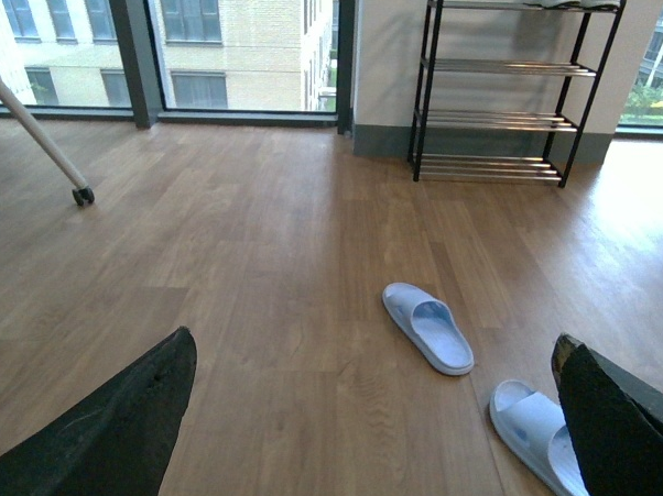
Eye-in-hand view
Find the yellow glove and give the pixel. I don't see the yellow glove anywhere in the frame.
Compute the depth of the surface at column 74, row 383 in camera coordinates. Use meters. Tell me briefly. Roughly 0.699 metres from the viewpoint.
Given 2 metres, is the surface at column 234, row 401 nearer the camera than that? yes
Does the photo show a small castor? yes
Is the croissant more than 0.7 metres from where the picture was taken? I don't see a croissant.
